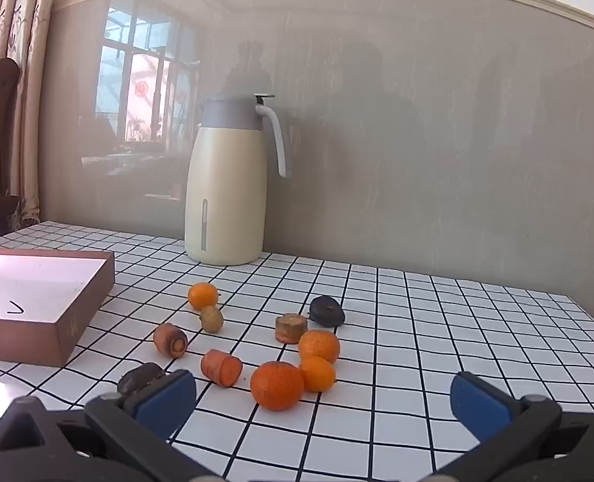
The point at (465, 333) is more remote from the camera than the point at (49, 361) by 6.0 in.
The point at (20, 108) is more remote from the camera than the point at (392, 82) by 4.2 in.
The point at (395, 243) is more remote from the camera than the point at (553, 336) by 9.5 in.
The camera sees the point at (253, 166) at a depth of 24.0 in.
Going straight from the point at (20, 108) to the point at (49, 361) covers 30.4 in.
